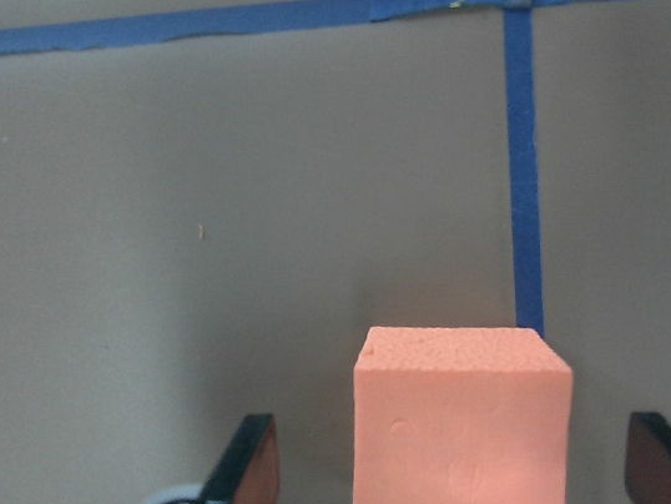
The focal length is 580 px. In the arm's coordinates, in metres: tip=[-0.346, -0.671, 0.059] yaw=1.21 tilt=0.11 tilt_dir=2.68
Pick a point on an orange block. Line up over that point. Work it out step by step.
Orange block: at (463, 408)
Spot straight below the gripper: (450, 430)
Error right in the picture ~ 0.003 m
Error up in the picture ~ 0.009 m
Picture right, in the arm's axes = (cos(yaw), sin(yaw)) = (cos(1.21), sin(1.21)) = (0.353, 0.936)
Picture up, in the arm's axes = (-sin(yaw), cos(yaw)) = (-0.936, 0.353)
Move = error right * picture right + error up * picture up = 0.003 * (0.353, 0.936) + 0.009 * (-0.936, 0.353) = (-0.007, 0.006) m
Goal = tip + move = (-0.346, -0.671) + (-0.007, 0.006) = (-0.353, -0.665) m
Distance to move = sqrt((-0.007)**2 + 0.006**2) = 0.009 m
Lined up before moving (within 0.02 m)? 0.009 < 0.02, so yes
